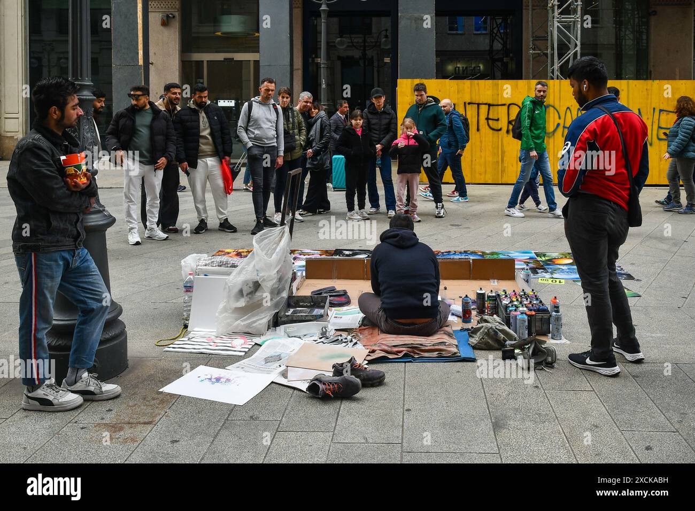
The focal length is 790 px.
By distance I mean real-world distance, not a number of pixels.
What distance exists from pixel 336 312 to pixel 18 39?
835 inches

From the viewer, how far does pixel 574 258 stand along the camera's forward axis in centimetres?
522

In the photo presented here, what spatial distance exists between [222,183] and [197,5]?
14.4m

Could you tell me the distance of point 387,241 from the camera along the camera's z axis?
611cm

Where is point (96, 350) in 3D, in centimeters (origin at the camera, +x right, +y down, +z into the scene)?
(-162, 62, 509)

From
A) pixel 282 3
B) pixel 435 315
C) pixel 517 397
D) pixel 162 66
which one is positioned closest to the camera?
pixel 517 397

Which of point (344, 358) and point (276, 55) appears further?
point (276, 55)

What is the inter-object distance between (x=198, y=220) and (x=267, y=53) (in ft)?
31.2

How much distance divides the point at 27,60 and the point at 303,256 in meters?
19.0

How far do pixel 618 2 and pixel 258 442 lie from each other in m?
22.0

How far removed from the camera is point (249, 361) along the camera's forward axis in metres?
5.53

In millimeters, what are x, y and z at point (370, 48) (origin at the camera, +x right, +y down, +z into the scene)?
(711, -6484, 24688)

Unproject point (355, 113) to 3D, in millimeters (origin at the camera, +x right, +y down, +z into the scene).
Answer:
(119, -2171, 12062)

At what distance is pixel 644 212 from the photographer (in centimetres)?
1302

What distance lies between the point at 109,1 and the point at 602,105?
2121cm

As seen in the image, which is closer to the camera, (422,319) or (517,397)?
(517,397)

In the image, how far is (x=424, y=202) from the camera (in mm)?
14398

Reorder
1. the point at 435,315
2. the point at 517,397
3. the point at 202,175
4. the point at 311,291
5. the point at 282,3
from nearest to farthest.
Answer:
the point at 517,397 < the point at 435,315 < the point at 311,291 < the point at 202,175 < the point at 282,3

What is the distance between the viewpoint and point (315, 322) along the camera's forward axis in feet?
20.6

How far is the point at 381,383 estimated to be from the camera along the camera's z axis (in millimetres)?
5043

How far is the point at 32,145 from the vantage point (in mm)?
4336

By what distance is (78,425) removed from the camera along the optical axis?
4.39 m
